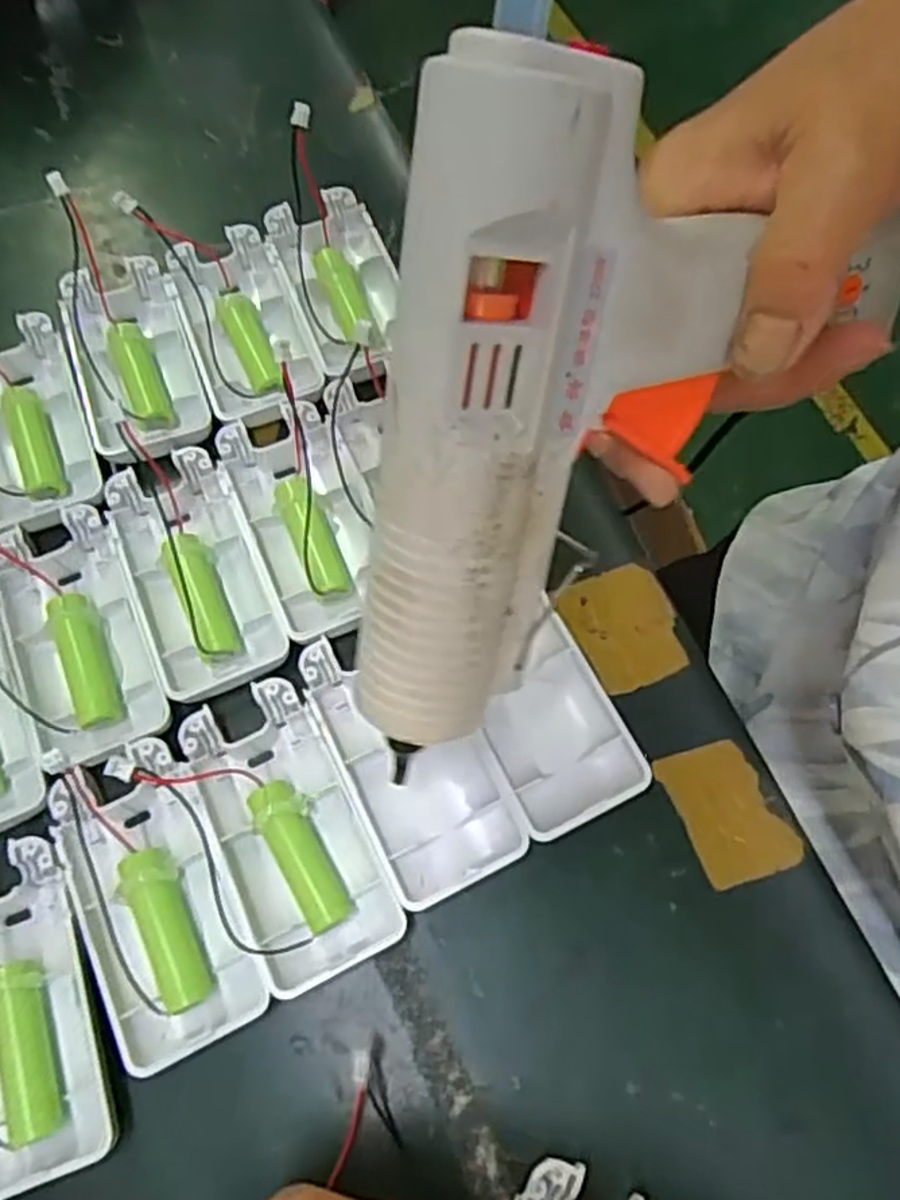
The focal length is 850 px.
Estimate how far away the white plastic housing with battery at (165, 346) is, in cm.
34.0
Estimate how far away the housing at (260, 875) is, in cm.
27.5
